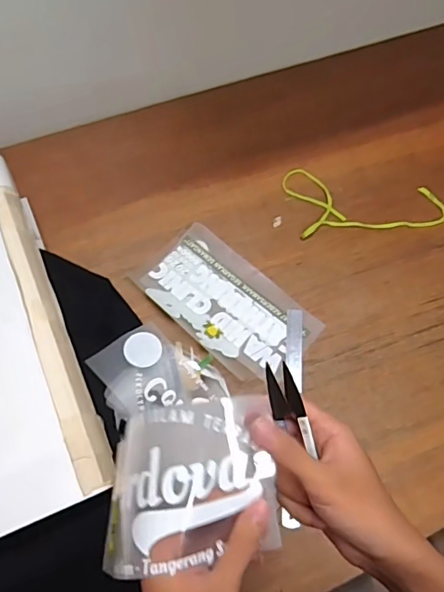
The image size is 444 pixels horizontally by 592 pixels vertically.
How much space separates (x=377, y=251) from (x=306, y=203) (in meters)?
0.154

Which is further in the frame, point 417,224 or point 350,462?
point 417,224

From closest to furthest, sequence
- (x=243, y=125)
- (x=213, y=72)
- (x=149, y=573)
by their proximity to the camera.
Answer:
(x=149, y=573) → (x=243, y=125) → (x=213, y=72)

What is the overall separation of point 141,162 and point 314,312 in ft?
1.405

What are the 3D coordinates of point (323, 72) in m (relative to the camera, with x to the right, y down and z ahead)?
(0.224, -0.491, 1.116)

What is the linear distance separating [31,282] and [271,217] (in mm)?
441

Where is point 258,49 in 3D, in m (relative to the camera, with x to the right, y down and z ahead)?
(0.079, -0.532, 1.103)

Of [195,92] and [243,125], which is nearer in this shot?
[243,125]

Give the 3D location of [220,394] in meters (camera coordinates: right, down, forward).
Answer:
(-0.001, 0.143, 0.721)

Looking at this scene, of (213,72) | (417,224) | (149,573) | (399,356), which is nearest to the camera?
(149,573)

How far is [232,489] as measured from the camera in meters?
0.346

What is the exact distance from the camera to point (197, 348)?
75.9cm

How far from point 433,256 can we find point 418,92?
0.408 metres

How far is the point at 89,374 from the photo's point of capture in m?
0.692

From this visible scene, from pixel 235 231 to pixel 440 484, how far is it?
1.703 feet

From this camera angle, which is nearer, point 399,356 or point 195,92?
point 399,356

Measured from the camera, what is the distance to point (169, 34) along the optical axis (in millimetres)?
1075

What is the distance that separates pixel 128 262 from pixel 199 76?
1.703 ft

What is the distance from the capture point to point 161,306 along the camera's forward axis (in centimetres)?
81.2

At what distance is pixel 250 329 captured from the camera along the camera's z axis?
81.1 centimetres

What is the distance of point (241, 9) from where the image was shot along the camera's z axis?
105.9 centimetres

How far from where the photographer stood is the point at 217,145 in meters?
0.986

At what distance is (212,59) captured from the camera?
1.108 metres
